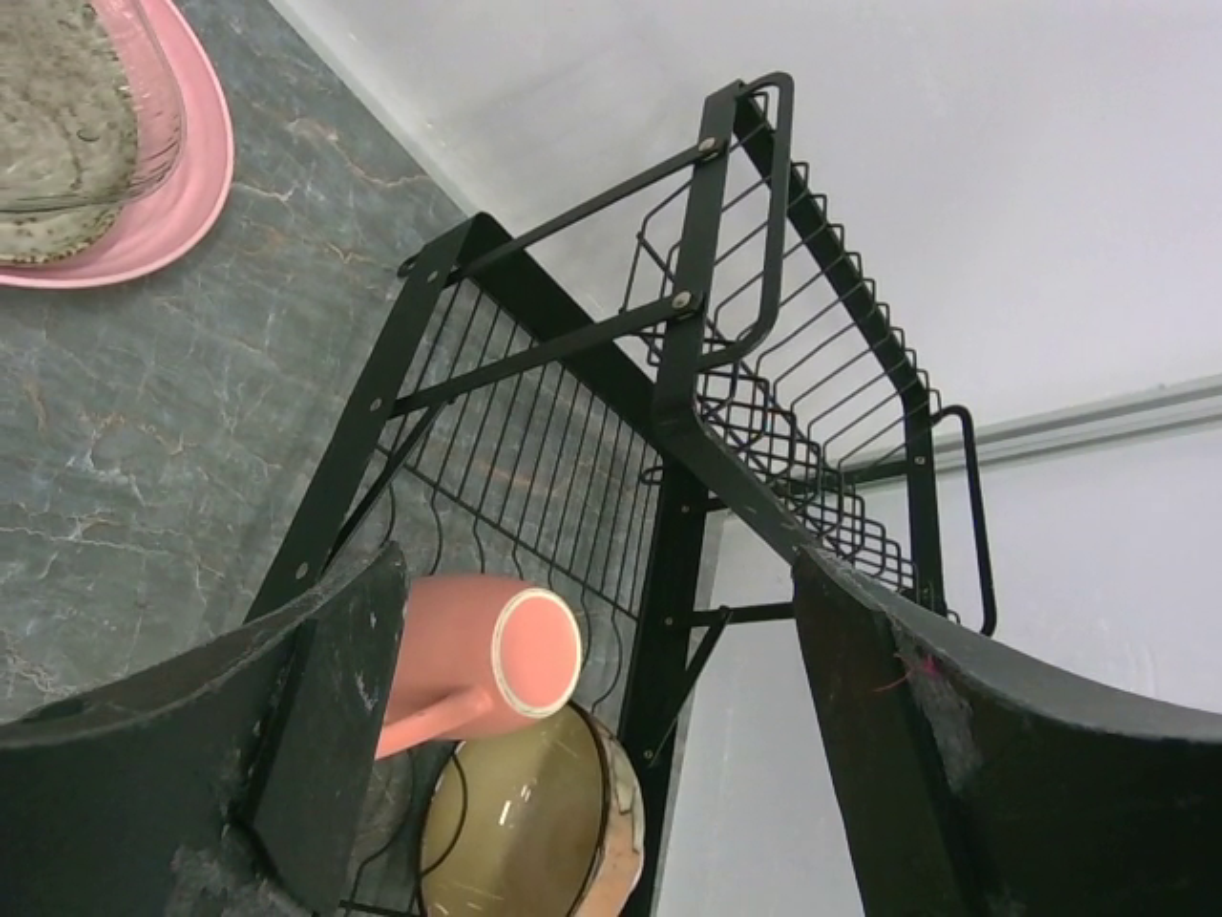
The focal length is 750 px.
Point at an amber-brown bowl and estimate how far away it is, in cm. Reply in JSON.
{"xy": [535, 831], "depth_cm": 39.3}
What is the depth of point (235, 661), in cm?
8.9
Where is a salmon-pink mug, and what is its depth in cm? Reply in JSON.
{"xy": [468, 669], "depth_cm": 31.9}
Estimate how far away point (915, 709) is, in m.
0.091
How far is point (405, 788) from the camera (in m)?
0.412
